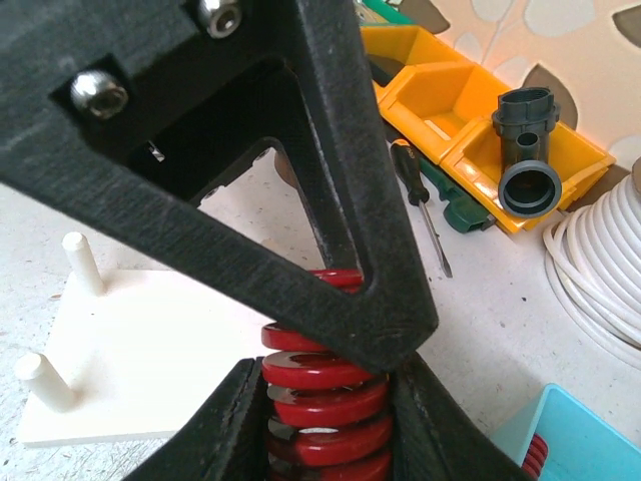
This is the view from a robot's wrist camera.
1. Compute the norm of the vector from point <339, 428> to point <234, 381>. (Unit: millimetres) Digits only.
23
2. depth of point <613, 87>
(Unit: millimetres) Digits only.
447
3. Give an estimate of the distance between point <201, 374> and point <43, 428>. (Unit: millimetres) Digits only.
93
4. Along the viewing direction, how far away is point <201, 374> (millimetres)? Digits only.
268
